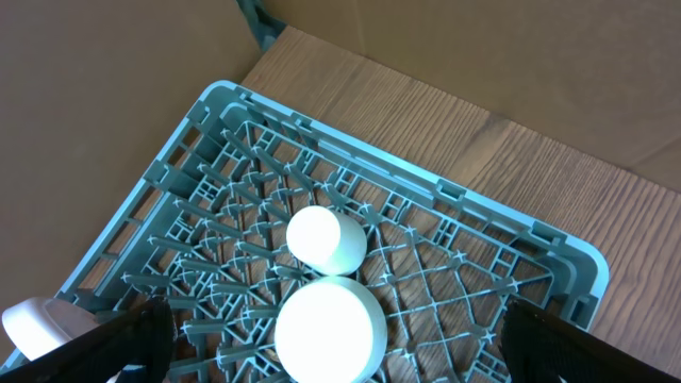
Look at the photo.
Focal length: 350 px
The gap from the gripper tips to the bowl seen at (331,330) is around 26.2 centimetres.
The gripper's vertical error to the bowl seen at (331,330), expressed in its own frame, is 19.3 centimetres down.
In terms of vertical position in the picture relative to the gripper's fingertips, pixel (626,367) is further down.
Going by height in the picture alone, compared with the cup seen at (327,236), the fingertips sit lower.
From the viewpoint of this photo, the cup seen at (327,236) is 34.2 centimetres away.
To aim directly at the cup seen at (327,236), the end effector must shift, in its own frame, down.
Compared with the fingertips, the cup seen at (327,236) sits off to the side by 1.2 centimetres to the left.
